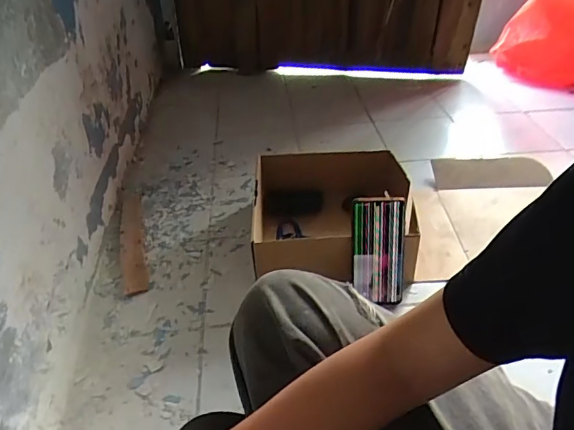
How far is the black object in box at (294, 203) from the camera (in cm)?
90.1
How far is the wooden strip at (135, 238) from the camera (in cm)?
86.0
